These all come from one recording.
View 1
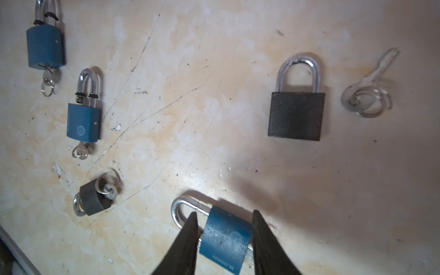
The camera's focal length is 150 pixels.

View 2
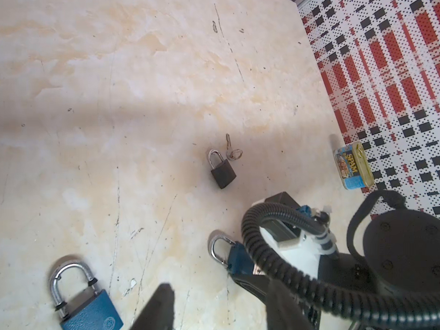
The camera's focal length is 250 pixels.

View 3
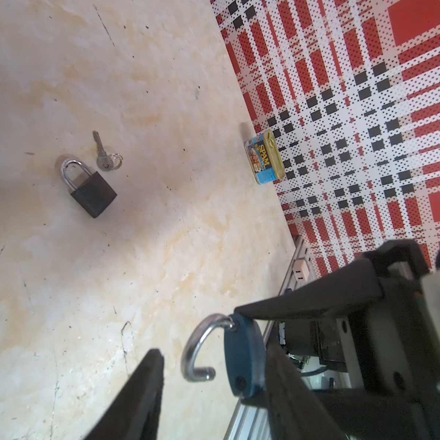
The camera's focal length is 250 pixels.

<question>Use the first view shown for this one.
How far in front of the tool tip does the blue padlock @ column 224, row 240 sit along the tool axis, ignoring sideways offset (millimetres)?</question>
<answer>8 millimeters</answer>
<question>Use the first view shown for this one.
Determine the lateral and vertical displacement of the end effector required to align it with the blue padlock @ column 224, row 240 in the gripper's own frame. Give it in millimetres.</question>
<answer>3 millimeters right / 31 millimeters down</answer>
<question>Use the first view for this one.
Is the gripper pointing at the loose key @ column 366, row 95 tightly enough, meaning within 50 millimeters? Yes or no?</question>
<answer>No</answer>
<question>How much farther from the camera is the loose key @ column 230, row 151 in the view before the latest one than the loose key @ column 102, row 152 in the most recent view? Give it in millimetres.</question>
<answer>125 millimeters</answer>
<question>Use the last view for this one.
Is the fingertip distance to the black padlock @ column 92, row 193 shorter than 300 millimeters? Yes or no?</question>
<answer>Yes</answer>
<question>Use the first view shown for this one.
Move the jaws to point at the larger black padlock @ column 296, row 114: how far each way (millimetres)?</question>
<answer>48 millimeters right / 54 millimeters up</answer>
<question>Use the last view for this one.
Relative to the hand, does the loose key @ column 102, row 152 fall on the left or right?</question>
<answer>Left</answer>
